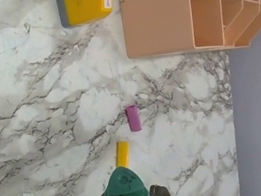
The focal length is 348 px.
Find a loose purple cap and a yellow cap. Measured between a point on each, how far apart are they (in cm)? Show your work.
Loose purple cap: at (133, 118), depth: about 41.1 cm
Yellow cap: at (123, 153), depth: about 39.7 cm
Offset across the image: about 4.2 cm
Depth offset = 41.1 - 39.7 = 1.4 cm
Total distance = sqrt(offset across the image^2 + depth offset^2) = sqrt(4.2^2 + 1.4^2) = 4.4 cm
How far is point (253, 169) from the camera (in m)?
0.735
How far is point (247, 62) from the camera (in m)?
0.680
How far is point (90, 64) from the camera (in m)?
0.360
